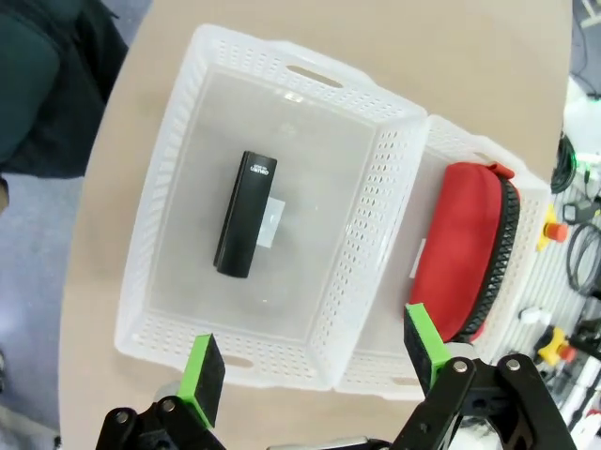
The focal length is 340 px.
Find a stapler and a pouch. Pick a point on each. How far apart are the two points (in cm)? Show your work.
Stapler: at (245, 214), depth ≈ 29.1 cm
Pouch: at (460, 247), depth ≈ 33.4 cm
Gap in the image plane ≈ 21.9 cm
Depth gap = 33.4 − 29.1 = 4.3 cm
Distance = √(gap in the image plane² + depth gap²) = √(21.9² + 4.3²) = 22.3 cm
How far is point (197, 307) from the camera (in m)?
0.342
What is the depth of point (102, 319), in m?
0.320
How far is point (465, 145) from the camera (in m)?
0.324
